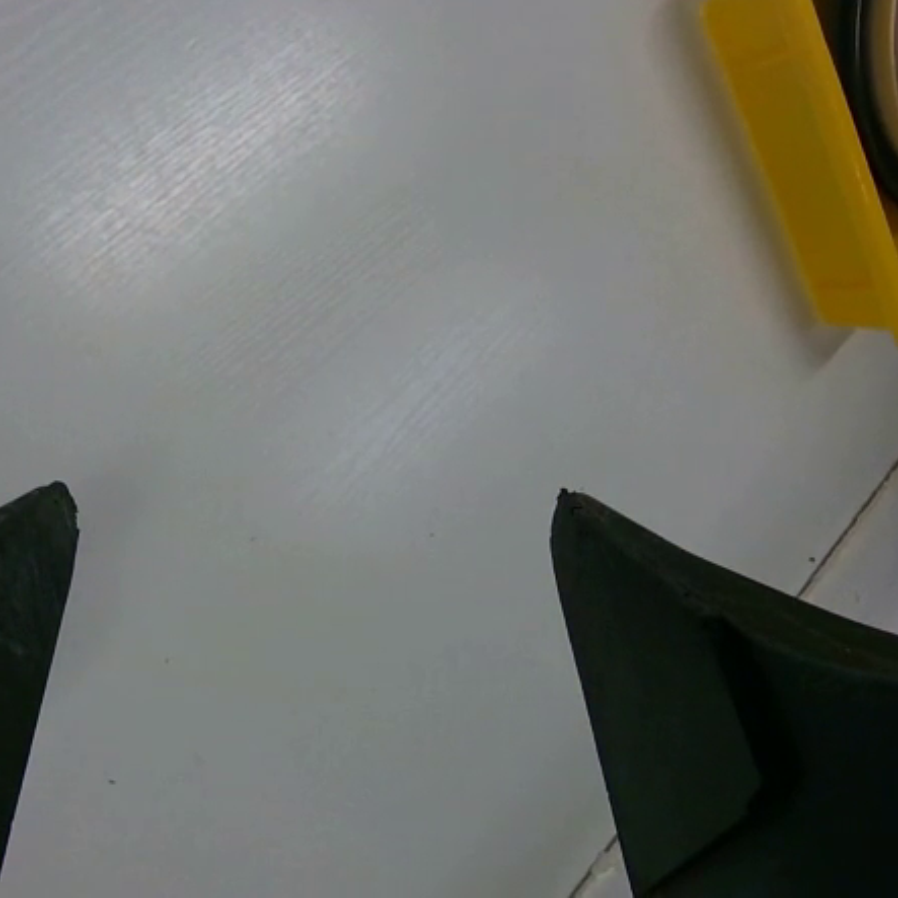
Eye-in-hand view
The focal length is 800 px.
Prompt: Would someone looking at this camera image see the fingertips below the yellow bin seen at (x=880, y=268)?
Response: yes

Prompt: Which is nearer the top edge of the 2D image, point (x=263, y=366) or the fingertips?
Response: point (x=263, y=366)

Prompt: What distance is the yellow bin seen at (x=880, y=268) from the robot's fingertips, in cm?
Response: 42.2

